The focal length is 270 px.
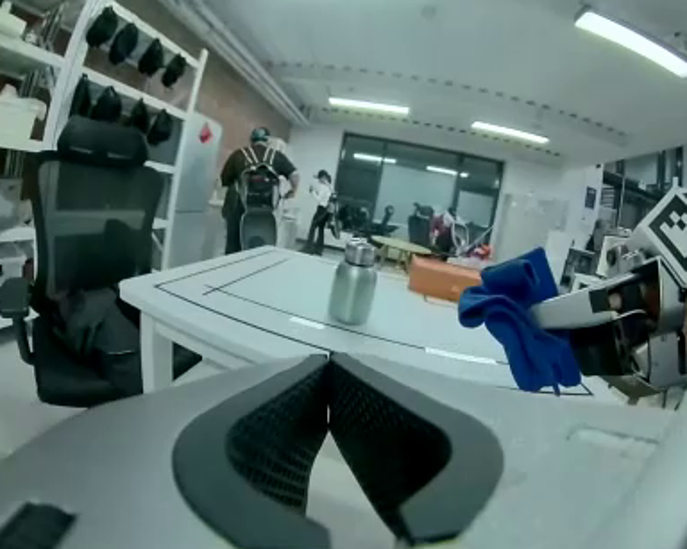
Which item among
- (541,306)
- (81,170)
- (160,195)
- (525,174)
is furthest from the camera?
(525,174)

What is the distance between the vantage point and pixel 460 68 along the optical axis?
2.586 meters

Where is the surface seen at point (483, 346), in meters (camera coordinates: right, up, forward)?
(0.251, -0.135, 0.468)

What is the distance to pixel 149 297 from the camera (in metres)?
0.371

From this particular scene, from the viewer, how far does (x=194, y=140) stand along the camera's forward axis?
1.874 metres

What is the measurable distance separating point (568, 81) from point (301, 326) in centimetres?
389.1

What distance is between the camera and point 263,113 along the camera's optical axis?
13.079ft

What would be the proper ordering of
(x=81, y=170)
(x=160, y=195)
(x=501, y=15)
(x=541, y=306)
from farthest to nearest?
(x=501, y=15)
(x=160, y=195)
(x=81, y=170)
(x=541, y=306)

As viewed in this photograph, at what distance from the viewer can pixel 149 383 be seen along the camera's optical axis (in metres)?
0.432

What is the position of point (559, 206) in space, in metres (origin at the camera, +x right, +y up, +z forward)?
(4.348, 1.172, 4.549)

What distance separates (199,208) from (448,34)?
3051 mm

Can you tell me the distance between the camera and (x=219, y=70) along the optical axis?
2.593 metres

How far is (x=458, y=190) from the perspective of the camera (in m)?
4.918

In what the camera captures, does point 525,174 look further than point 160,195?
Yes

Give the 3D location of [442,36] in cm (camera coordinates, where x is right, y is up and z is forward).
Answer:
(108.7, 240.2, 205.0)

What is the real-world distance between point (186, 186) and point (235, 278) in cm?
191.7

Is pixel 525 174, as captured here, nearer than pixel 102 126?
No

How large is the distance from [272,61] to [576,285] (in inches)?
196.88

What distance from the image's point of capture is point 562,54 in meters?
1.732

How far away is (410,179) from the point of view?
195.66 inches

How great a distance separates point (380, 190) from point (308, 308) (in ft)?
16.253

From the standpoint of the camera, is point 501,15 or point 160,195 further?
point 501,15

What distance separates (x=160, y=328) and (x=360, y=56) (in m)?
3.753
